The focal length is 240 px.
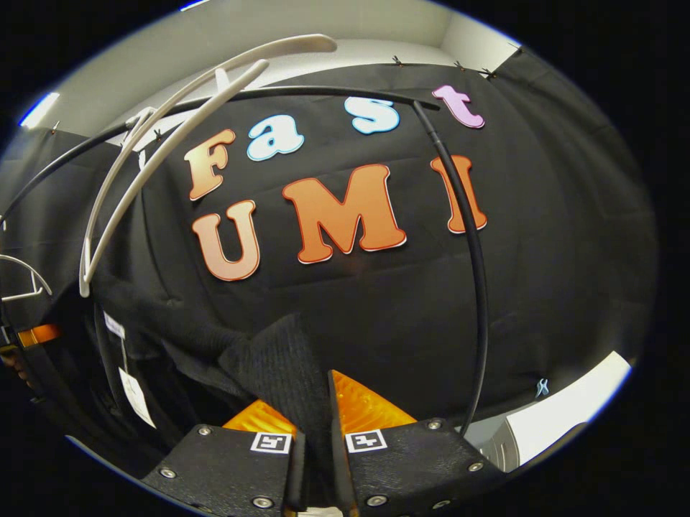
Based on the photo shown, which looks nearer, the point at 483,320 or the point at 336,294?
the point at 483,320

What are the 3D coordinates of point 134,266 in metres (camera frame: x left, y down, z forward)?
(0.902, 0.030, 0.679)

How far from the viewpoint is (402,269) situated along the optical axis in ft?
2.555

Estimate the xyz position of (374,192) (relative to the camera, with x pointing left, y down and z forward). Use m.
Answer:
(-0.108, -0.256, 0.759)

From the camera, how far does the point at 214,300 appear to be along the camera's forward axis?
2.818 ft

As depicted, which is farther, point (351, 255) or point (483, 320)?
point (351, 255)

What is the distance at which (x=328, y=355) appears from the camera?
32.46 inches

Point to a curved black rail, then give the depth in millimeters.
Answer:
(480, 289), 291 millimeters

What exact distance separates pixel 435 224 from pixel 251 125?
36.51 inches

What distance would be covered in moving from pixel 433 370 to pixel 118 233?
1.549 metres

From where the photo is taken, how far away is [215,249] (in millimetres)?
838

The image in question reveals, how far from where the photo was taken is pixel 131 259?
2.203ft

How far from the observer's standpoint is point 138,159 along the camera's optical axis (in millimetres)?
841

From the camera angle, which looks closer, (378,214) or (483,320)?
(483,320)

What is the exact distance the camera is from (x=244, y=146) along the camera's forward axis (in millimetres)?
825

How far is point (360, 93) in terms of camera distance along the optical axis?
0.880 feet

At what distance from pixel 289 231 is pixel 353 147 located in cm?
44.2

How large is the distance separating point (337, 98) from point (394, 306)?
3.346 ft
